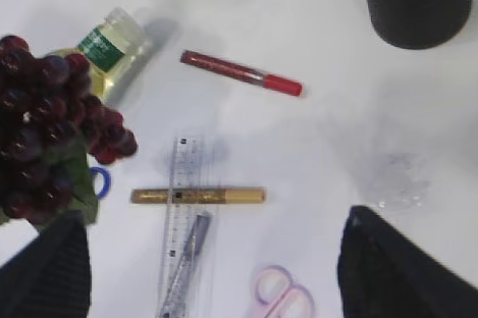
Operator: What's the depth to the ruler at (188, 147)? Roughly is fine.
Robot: 19 inches
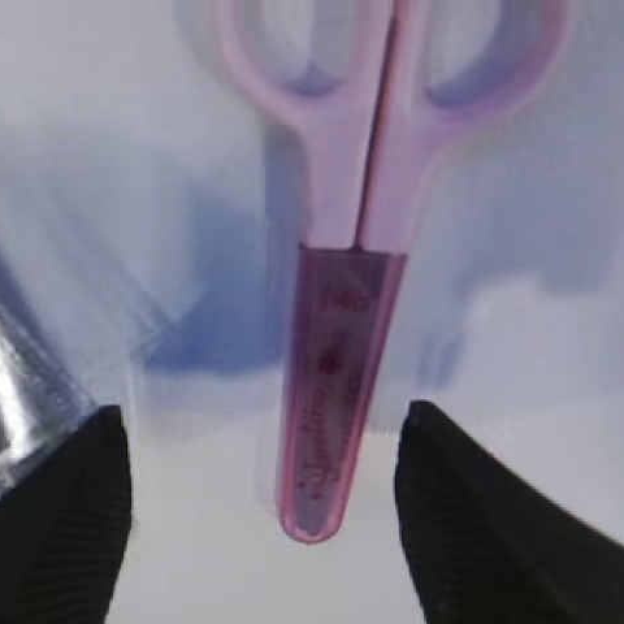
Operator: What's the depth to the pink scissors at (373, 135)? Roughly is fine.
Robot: 4 inches
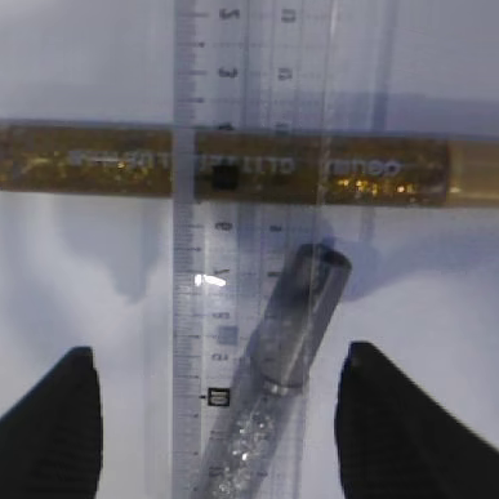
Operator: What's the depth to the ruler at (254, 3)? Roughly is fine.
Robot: 5 inches
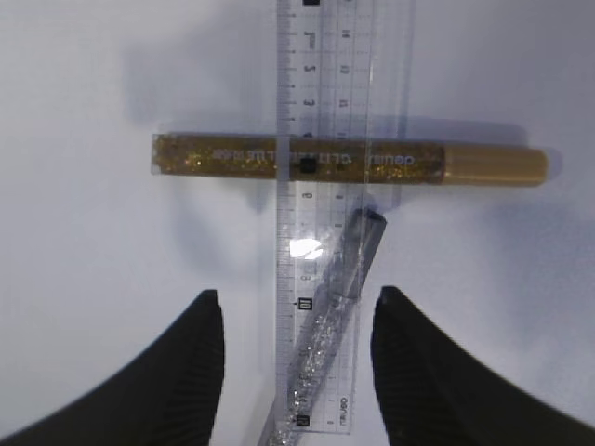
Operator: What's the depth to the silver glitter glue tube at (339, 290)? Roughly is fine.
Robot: 6 inches
